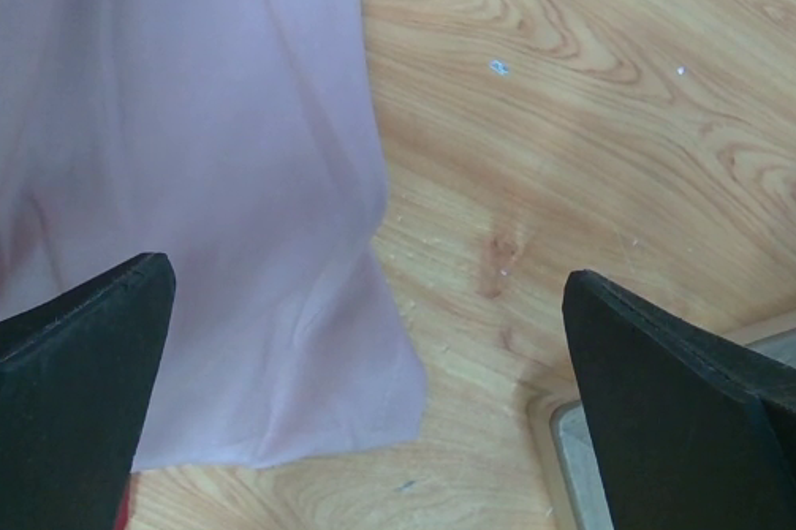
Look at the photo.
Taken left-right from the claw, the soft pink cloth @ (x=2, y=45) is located 8.4 centimeters left.
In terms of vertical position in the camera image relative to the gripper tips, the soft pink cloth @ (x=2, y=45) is further up.
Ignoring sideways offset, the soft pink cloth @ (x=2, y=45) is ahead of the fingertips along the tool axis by 4.3 centimeters.
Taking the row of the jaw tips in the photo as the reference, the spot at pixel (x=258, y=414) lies below it.
